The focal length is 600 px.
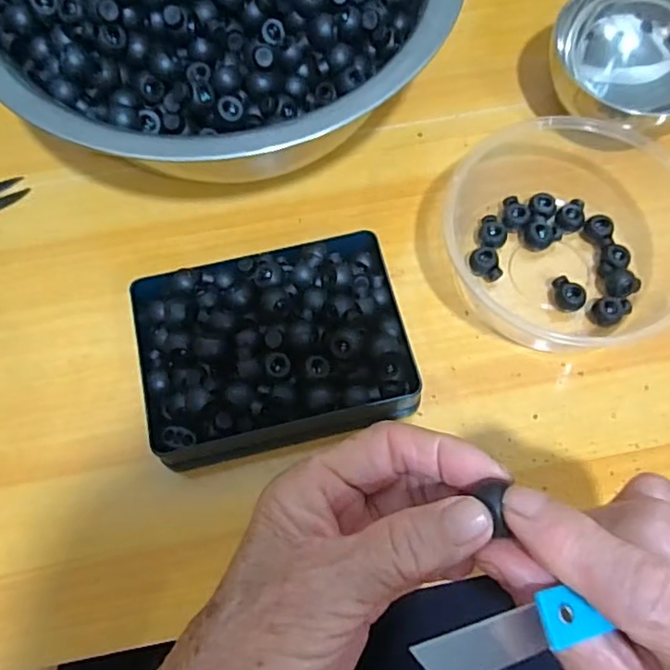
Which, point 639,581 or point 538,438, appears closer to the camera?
point 639,581

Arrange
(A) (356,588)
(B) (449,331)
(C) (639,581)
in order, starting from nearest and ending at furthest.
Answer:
(C) (639,581)
(A) (356,588)
(B) (449,331)

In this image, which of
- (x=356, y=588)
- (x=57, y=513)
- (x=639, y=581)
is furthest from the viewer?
(x=57, y=513)

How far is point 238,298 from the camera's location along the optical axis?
1.114 feet

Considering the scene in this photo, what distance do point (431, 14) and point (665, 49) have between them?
0.554 feet

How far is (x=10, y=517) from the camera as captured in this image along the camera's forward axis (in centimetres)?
32.8

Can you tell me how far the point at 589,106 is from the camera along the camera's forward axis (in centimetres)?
39.0

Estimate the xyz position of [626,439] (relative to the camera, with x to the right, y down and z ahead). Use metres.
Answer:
(0.165, 0.059, 0.337)

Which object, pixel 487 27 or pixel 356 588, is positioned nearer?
pixel 356 588

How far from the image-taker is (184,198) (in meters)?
0.408

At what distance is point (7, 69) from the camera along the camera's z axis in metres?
0.337

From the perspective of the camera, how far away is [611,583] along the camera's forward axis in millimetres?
159

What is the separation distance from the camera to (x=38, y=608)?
30.7 centimetres

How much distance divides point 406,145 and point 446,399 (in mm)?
183

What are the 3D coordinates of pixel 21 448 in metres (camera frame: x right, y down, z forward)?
(-0.178, 0.065, 0.344)

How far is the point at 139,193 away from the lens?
410 millimetres

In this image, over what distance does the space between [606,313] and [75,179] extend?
353 mm

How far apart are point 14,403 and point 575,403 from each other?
326 millimetres

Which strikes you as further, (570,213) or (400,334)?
(570,213)

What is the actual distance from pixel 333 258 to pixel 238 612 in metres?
0.205

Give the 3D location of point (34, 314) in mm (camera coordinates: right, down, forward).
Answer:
(-186, -13, 380)

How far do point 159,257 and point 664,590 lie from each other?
334mm

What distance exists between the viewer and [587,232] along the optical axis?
38.4 centimetres
